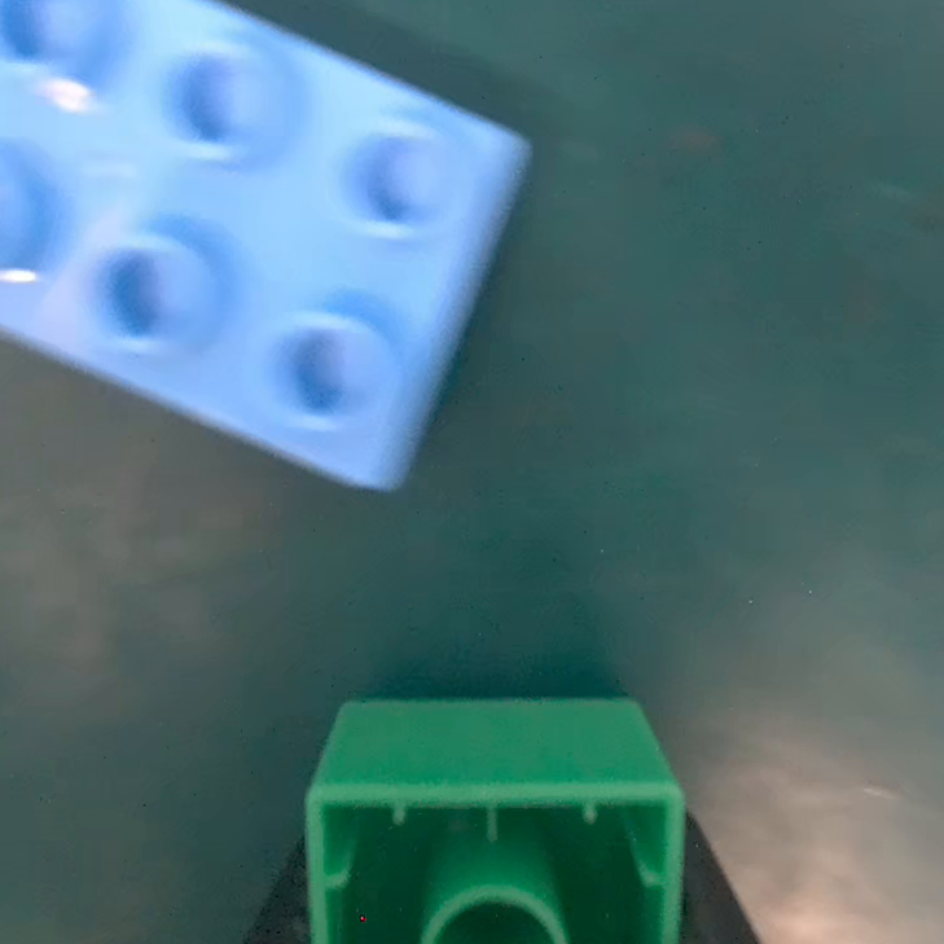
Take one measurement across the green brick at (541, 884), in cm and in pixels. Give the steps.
True span ≈ 3.2 cm
Edges: (310, 884), (681, 884)
Apparent span = 681 - 310 = 371 px
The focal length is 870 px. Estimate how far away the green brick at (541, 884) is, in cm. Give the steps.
Distance from the camera = focal length * true span / apparent span = 870 * 3.2 / 371 = 7.5 cm
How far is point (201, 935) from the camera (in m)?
0.097
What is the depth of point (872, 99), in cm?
9.4
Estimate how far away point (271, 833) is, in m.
0.097
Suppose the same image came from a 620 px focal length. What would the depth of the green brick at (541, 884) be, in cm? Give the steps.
Distance from the camera = focal length * true span / apparent span = 620 * 3.2 / 371 = 5.3 cm
